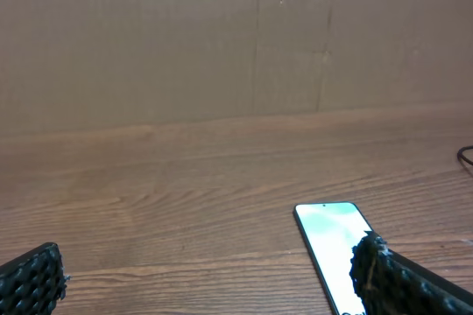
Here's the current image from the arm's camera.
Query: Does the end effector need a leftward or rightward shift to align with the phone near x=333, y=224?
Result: I'd say right.
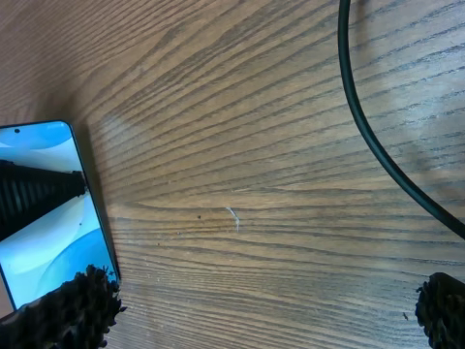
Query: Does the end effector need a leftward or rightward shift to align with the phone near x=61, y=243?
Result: I'd say left.
